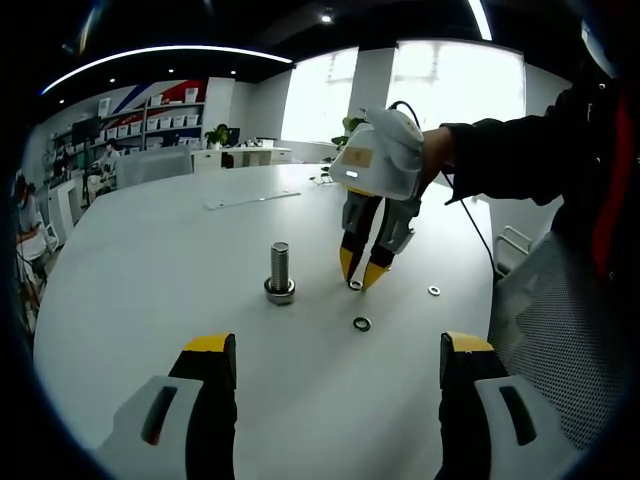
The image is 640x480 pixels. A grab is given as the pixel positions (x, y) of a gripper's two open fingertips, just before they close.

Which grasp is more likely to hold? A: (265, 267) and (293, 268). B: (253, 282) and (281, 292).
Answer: A

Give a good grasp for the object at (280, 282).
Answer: [[266, 268], [293, 276]]

